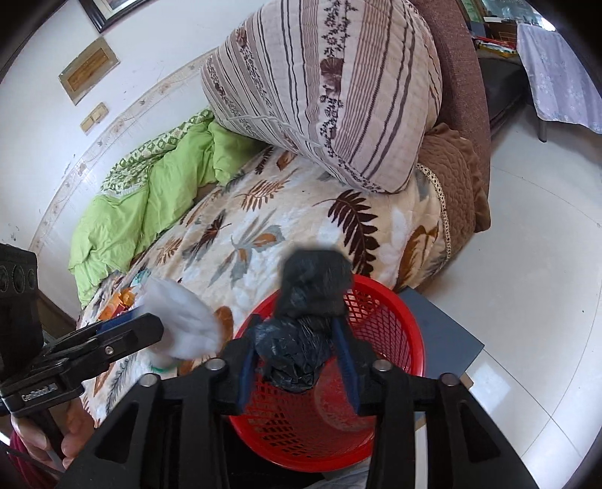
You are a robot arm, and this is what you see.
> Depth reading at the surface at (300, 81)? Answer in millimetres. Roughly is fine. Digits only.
230
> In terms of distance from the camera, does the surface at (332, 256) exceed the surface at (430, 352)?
no
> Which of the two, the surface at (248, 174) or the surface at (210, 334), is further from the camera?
surface at (248, 174)
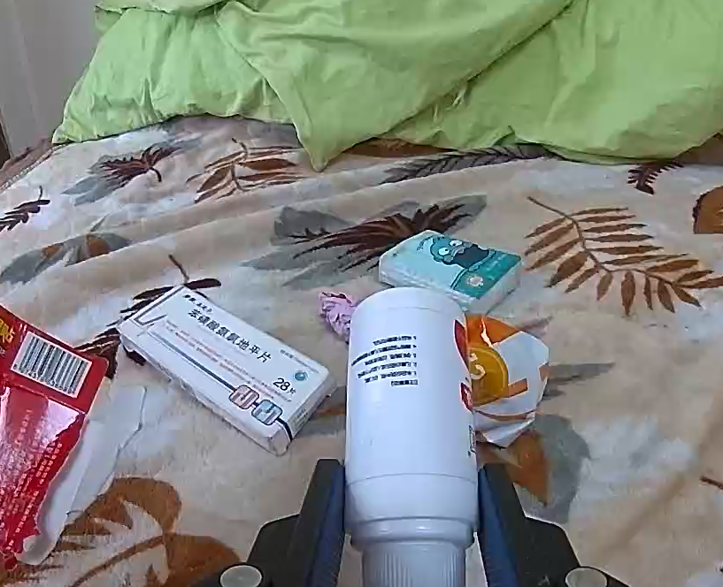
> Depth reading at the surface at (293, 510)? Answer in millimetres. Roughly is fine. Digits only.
213
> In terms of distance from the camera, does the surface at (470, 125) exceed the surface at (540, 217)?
yes
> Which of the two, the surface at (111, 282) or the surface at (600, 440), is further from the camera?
surface at (111, 282)
